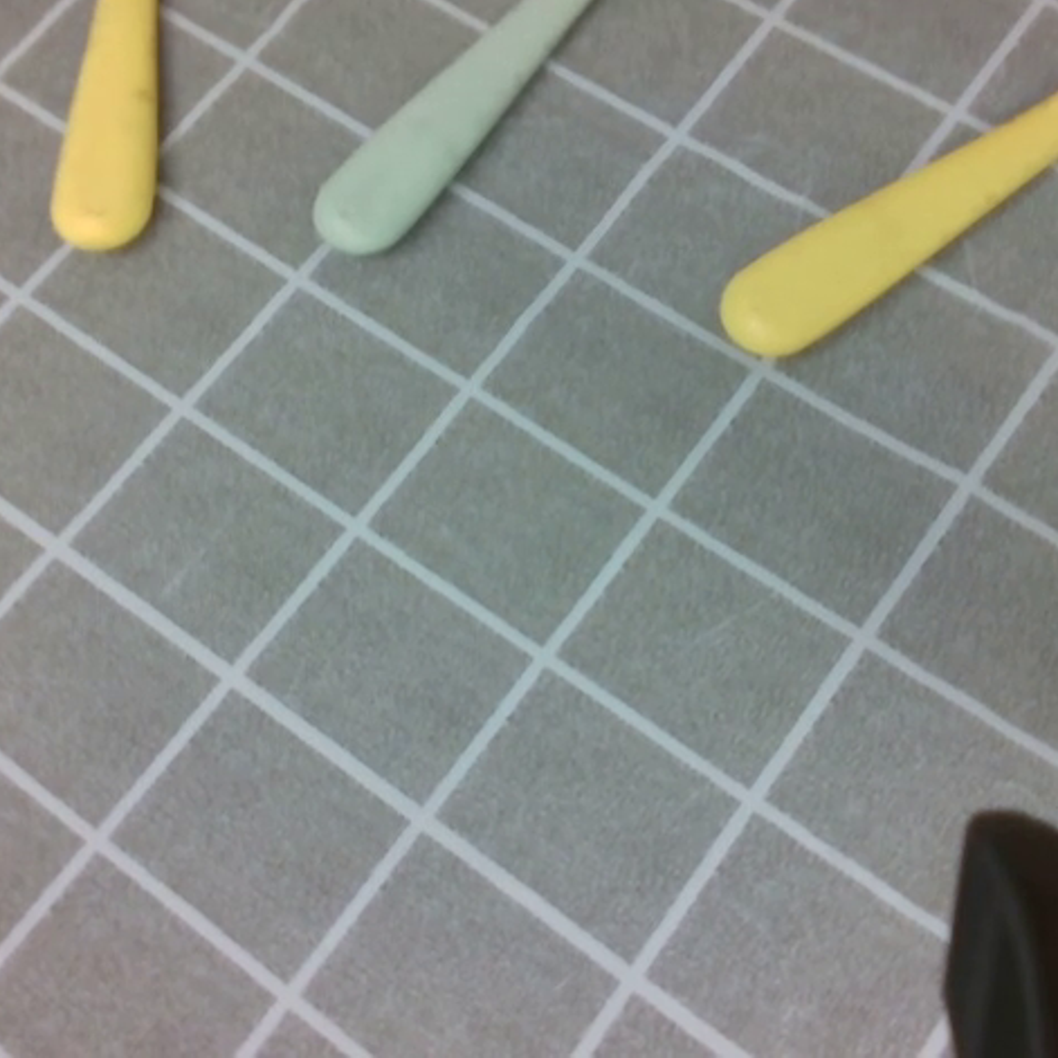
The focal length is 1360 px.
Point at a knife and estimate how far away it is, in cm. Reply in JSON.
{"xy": [106, 113], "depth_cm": 30.2}
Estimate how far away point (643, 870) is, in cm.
24.6
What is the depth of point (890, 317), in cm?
28.3
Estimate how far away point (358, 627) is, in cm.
26.5
